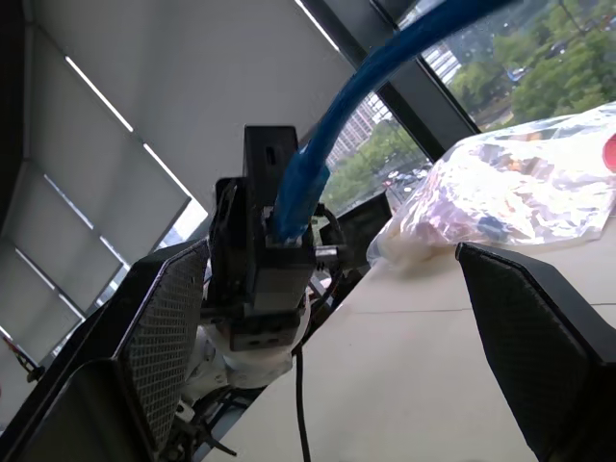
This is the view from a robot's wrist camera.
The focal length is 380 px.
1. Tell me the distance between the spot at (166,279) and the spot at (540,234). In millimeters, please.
~453 millimeters
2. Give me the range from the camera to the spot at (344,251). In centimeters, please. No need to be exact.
The depth is 21 centimeters.
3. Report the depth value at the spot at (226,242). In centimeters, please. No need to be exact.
It's roughly 17 centimeters from the lens.
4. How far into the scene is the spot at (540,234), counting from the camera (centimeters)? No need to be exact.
Roughly 42 centimeters.
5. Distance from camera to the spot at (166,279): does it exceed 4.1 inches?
no
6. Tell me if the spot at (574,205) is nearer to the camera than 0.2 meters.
no
